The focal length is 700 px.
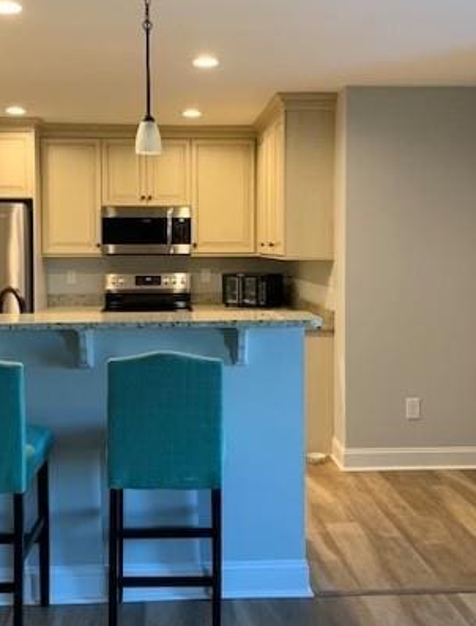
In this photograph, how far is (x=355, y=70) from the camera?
383cm

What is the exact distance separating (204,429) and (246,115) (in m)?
3.31

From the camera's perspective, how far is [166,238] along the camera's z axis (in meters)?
5.35

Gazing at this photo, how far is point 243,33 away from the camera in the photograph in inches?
123

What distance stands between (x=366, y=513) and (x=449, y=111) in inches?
95.6

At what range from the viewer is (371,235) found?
14.2 feet

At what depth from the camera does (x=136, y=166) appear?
212 inches

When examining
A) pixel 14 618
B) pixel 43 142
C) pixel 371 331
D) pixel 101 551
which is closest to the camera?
pixel 14 618

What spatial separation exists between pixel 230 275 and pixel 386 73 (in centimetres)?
225

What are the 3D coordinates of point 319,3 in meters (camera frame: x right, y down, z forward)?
(0.32, -1.23, 2.74)

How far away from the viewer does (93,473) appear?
2763 mm

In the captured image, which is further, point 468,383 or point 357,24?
point 468,383

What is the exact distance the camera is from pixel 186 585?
2.46 m

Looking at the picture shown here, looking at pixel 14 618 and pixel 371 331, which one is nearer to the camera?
pixel 14 618

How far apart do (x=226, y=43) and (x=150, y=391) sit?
5.93ft

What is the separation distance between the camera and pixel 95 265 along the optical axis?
580cm

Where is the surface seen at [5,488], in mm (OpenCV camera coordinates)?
(-765, 574, 2291)

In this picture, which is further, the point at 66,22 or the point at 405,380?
the point at 405,380

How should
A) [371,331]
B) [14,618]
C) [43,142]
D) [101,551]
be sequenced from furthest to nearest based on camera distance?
[43,142] → [371,331] → [101,551] → [14,618]

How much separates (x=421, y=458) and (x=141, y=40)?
3003 millimetres

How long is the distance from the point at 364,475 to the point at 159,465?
2.28m

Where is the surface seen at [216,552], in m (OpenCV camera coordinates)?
(-0.07, 0.81, 2.42)

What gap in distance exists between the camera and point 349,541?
3410 millimetres
